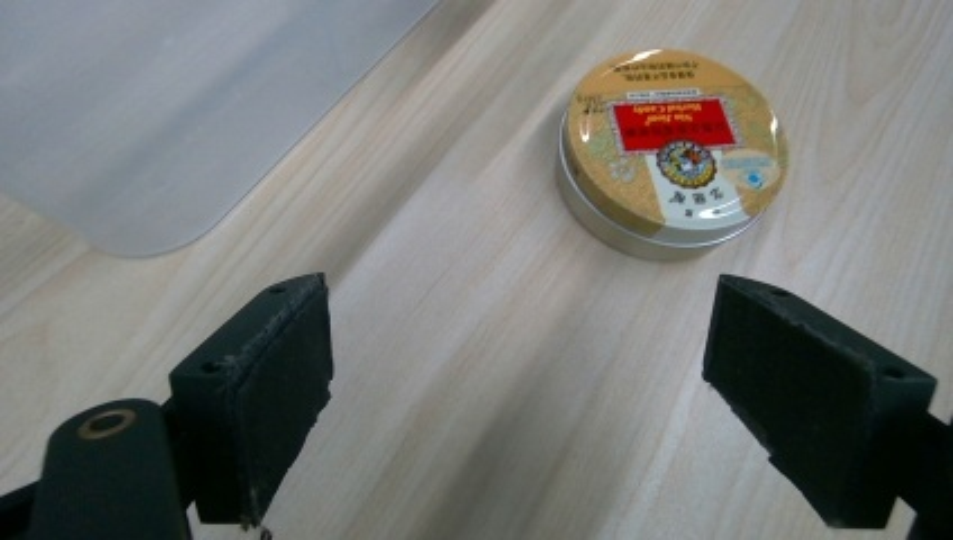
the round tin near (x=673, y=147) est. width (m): 0.069
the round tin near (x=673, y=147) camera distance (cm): 14.9
